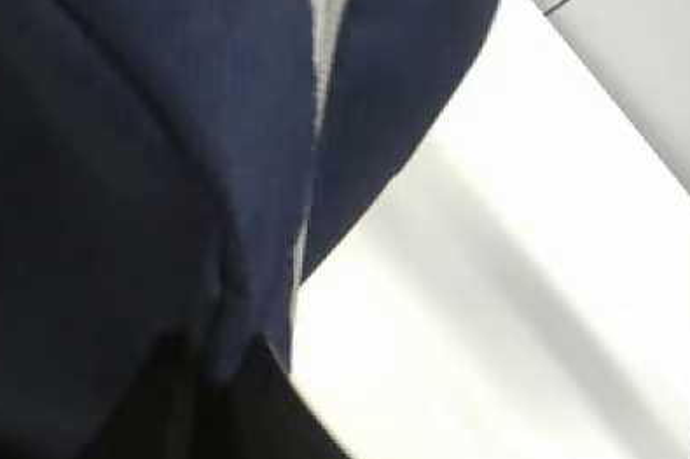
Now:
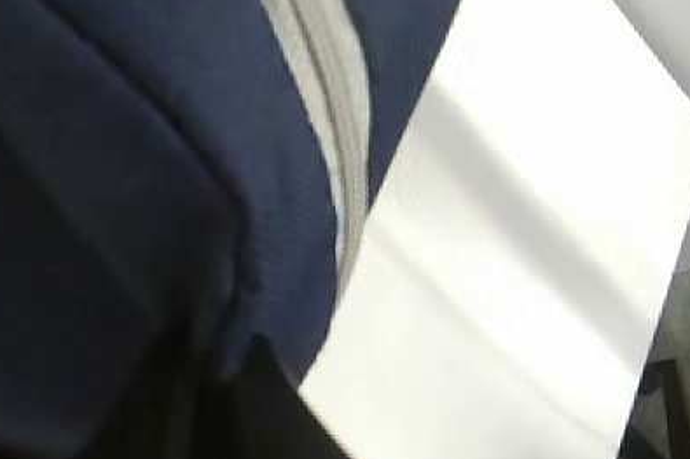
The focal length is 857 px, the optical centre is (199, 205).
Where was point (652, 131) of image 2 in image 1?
[681, 262]
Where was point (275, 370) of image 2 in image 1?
on the gripper
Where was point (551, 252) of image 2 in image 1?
[581, 381]
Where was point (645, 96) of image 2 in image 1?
[673, 227]
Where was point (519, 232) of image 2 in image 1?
[549, 361]
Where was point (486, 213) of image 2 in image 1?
[515, 340]
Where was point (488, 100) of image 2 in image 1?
[516, 227]
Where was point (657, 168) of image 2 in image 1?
[687, 299]
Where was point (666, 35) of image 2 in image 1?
out of view
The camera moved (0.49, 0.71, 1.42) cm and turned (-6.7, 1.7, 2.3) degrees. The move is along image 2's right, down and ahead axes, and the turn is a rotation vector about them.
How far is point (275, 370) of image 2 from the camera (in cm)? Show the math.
In image 1: it moves with the camera, so can't triangulate
Depth by eye ≈ 10.5 cm
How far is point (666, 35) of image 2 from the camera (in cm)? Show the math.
In image 1: out of view, so can't triangulate
Depth by eye ≈ 73.2 cm
